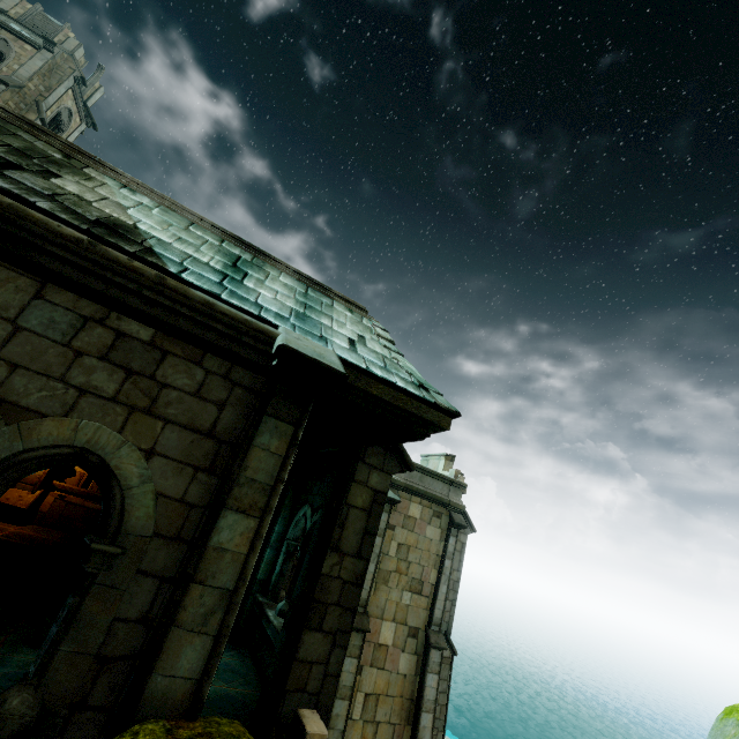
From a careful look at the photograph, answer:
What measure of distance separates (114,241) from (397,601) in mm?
16122

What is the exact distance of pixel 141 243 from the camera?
3957mm

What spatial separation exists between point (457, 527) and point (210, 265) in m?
16.0

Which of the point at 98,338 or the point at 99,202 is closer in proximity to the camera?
the point at 98,338

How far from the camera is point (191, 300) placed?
11.2ft

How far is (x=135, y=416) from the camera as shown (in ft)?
10.6

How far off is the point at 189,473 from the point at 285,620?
3643 mm

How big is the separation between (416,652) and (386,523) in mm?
5084

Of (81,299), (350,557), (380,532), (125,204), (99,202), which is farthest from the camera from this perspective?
(380,532)

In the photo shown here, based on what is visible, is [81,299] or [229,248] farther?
[229,248]

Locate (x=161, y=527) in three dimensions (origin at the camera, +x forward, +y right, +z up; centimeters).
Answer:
(313, -177, -134)

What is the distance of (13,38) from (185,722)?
40178 mm

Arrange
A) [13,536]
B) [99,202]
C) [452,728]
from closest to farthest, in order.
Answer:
[99,202] → [13,536] → [452,728]

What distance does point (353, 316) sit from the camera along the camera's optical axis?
5.71m

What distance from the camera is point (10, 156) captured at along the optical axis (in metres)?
3.87

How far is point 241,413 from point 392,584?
567 inches

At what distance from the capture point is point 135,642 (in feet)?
9.49

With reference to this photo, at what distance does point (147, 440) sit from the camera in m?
3.23

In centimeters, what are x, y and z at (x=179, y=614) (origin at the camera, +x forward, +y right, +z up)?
(292, -150, -194)

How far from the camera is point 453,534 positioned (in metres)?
16.8

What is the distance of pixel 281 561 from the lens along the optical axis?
320 inches

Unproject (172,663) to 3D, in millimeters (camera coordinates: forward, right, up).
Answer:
(2836, -1511, -2255)

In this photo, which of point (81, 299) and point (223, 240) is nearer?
point (81, 299)
